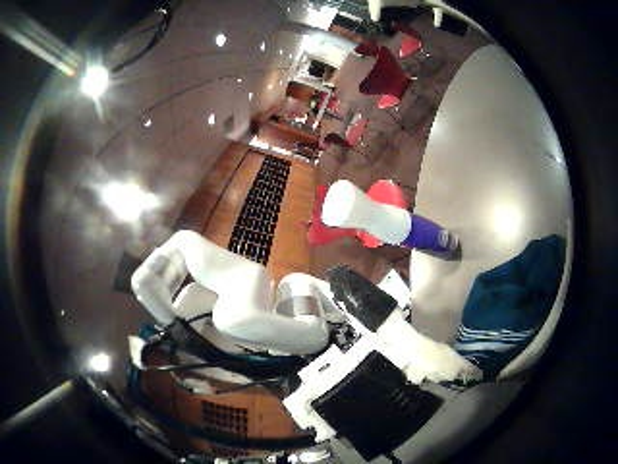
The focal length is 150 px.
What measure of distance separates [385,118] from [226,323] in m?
2.582

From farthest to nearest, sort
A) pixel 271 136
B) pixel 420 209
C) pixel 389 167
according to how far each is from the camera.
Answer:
pixel 271 136
pixel 389 167
pixel 420 209

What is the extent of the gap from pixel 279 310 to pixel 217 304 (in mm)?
116

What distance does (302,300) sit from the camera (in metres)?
0.254

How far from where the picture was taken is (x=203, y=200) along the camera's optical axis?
2972 mm

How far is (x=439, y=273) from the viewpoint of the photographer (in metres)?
0.218

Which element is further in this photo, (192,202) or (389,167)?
(192,202)

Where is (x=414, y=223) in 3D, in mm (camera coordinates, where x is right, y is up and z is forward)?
(133, 7, 161)

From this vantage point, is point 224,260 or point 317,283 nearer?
point 224,260

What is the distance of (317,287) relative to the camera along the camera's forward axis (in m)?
0.314

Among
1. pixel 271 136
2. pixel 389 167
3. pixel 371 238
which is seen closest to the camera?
pixel 371 238

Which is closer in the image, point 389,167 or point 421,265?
point 421,265

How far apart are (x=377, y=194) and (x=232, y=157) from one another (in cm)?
421.2

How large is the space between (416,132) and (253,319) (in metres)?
1.894

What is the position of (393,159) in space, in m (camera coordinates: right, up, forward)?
(0.965, 0.793, 1.442)

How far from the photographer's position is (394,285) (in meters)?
0.371

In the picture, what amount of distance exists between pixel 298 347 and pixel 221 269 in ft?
0.609

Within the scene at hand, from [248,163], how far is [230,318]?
4.445 metres

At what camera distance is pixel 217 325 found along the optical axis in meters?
0.168

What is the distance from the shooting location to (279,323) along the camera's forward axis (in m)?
0.191

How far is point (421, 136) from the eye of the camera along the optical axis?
1.049 meters

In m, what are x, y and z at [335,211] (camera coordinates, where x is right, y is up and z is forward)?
(0.028, 0.018, 0.154)

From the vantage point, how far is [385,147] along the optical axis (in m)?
1.603
